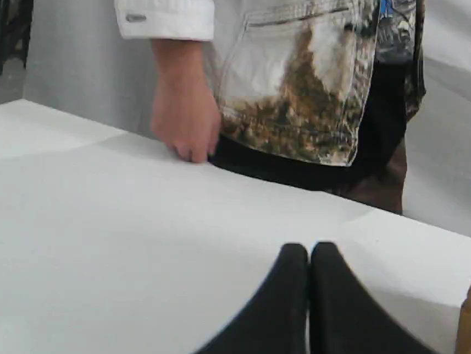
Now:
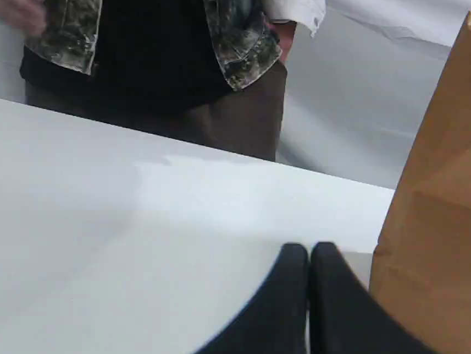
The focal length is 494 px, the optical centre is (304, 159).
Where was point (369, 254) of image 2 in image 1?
[456, 307]
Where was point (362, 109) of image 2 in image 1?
[447, 153]
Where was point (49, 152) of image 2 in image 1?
[154, 180]
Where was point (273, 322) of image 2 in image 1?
on the gripper
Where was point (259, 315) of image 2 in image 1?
on the gripper
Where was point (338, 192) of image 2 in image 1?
[423, 239]
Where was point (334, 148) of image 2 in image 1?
[415, 191]
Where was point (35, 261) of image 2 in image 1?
[141, 283]
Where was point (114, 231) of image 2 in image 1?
[210, 260]
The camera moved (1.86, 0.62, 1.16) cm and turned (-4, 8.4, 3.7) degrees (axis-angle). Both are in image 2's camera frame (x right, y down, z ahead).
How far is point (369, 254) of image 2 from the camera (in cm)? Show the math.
In image 1: (456, 307)
Lens distortion: small
Without the rotation = (456, 307) rotated by (4, -8.4, -3.7) degrees = (385, 259)
Shift in x = 385 − 369 = 16 px
Pixels from centre = 385 − 304 = 81 px
Depth = (focal length × move right − pixels from centre × move ahead) ÷ shift = (494 × 1.86 − 81 × 1.16) ÷ 16 = (918.84 − 93.96) ÷ 16 = 824.88 ÷ 16 = 51.6 cm
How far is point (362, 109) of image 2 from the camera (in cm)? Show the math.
In image 1: (447, 153)
Lens distortion: small
Without the rotation = (447, 153) rotated by (4, -8.4, -3.7) degrees = (370, 112)
Shift in x = 370 − 362 = 8 px, too small to triangulate
Depth by eye ≈ 120.5 cm
